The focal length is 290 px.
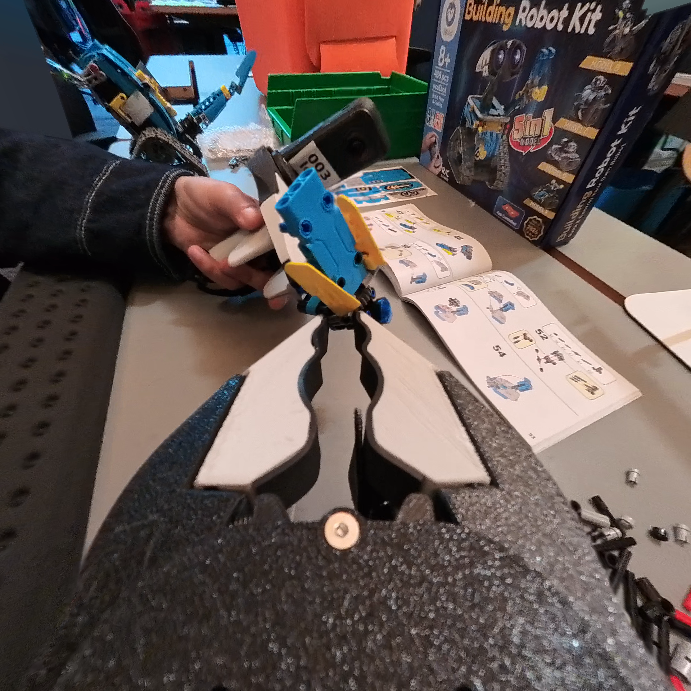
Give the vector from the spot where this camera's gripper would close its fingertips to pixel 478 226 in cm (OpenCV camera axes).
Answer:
(19.4, -15.8, 26.9)

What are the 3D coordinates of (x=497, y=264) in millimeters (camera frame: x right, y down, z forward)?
(190, -101, 362)

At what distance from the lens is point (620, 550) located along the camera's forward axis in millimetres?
172

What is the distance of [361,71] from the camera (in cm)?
63.3

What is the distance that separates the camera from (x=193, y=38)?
219.9 centimetres

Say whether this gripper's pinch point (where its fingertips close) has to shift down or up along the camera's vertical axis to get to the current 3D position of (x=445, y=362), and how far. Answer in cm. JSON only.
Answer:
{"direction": "down", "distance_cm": 3.1}

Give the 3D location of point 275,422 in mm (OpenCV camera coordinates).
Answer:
(-19, 20, 77)

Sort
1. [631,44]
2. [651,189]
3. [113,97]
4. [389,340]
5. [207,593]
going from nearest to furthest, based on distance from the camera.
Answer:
[207,593]
[389,340]
[631,44]
[113,97]
[651,189]

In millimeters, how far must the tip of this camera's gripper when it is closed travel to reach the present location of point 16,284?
342

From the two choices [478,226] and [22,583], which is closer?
[22,583]

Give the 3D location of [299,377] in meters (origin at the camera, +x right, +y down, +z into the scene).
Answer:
(-0.015, 0.010, 0.092)

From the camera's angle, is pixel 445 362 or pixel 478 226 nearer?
pixel 445 362

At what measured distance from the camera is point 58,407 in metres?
0.201

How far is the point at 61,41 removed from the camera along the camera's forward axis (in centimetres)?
212.4

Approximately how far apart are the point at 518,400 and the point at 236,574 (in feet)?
0.815

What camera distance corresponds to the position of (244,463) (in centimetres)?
6.7

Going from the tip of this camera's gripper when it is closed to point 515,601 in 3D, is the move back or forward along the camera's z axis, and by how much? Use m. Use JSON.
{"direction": "back", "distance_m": 0.109}

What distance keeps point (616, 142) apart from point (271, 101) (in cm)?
60.2

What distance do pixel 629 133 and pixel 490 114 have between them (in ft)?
0.538

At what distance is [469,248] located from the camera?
1.135ft

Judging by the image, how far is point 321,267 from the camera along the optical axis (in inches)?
5.02

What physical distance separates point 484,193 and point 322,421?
0.429 metres

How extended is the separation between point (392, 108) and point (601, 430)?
570mm

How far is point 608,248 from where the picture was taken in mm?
393

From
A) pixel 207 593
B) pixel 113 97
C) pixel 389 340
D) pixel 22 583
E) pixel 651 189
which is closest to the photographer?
pixel 207 593

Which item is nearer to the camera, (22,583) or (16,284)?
(22,583)

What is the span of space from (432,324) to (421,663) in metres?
0.258
